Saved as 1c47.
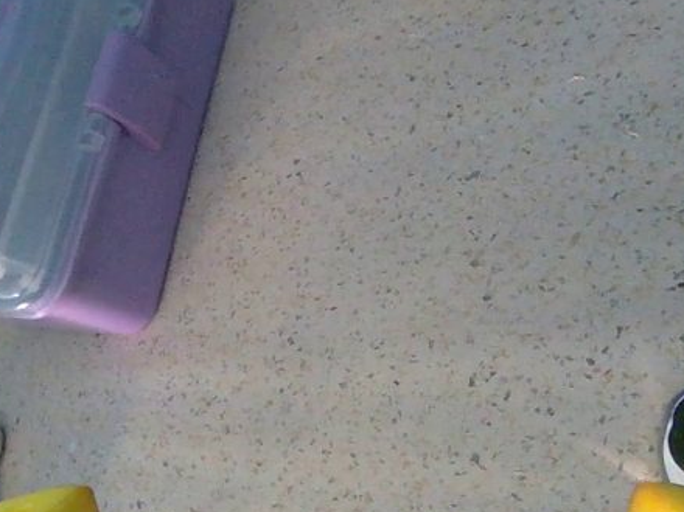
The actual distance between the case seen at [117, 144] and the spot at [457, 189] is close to 188 millimetres.
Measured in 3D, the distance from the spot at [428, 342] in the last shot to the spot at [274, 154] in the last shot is 156 millimetres.
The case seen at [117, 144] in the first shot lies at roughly 339 millimetres from the camera.
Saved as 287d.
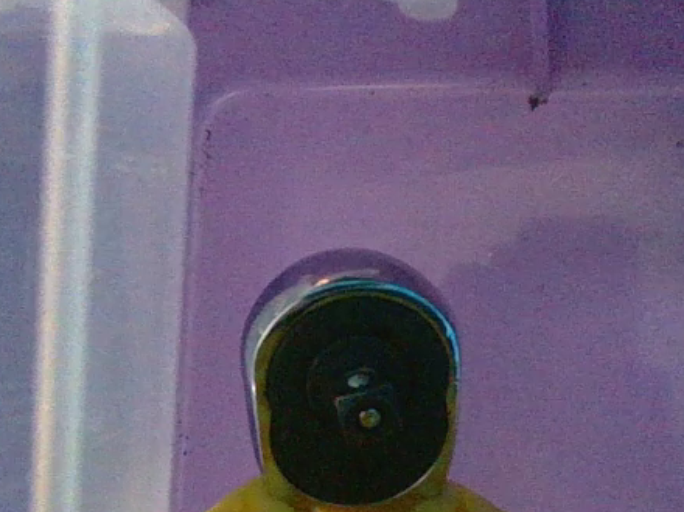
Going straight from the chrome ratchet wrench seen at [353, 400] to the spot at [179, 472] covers 112 millimetres.
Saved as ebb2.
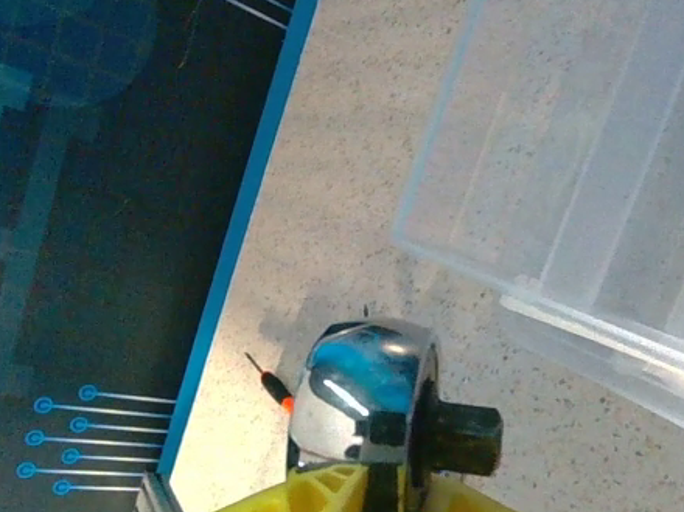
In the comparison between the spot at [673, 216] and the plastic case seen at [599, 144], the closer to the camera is the spot at [673, 216].
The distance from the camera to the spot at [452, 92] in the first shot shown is 309 millimetres.
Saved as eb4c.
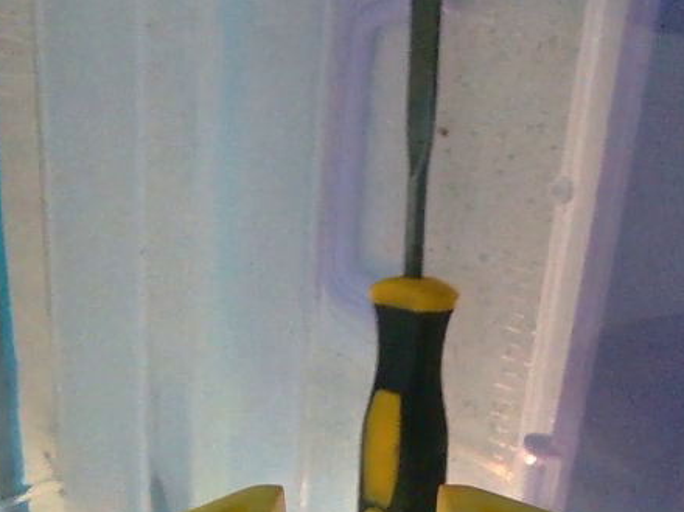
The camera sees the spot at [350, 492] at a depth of 257 millimetres.
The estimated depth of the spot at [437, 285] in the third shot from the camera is 356 millimetres.
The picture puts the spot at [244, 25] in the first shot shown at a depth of 420 millimetres.
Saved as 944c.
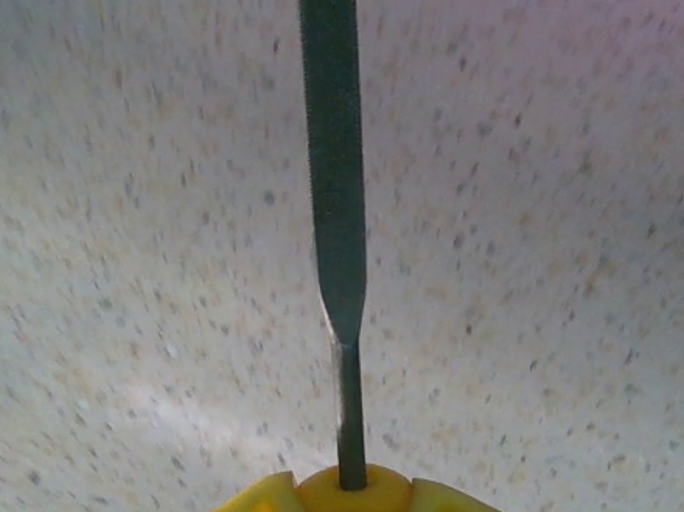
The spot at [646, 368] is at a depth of 176 millimetres.
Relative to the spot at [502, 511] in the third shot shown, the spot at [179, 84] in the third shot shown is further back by 546 millimetres.
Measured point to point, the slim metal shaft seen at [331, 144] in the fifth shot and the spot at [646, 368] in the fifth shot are 140 millimetres apart.
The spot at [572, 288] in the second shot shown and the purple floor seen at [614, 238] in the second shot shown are 14 millimetres apart.
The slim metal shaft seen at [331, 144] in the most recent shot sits 80 millimetres from the camera.
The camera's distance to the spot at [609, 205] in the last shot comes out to 177 millimetres.
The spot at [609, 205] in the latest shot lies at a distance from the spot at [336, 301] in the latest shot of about 125 millimetres.
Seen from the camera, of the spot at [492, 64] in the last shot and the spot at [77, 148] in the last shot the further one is the spot at [77, 148] in the last shot.
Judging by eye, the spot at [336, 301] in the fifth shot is 84 millimetres from the camera.
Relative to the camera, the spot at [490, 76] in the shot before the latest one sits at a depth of 193 millimetres.
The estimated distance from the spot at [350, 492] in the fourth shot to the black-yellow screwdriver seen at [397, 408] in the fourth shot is 160 millimetres.
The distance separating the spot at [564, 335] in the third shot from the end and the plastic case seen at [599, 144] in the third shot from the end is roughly 92 millimetres.
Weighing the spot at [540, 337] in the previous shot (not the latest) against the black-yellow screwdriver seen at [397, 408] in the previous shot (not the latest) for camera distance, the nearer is the black-yellow screwdriver seen at [397, 408] in the previous shot (not the latest).
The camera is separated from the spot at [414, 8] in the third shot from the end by 448 millimetres.
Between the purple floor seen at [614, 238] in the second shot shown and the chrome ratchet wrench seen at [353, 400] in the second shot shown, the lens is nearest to the chrome ratchet wrench.
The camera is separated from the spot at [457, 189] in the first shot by 287 millimetres.
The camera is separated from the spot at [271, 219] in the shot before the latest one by 278 millimetres.
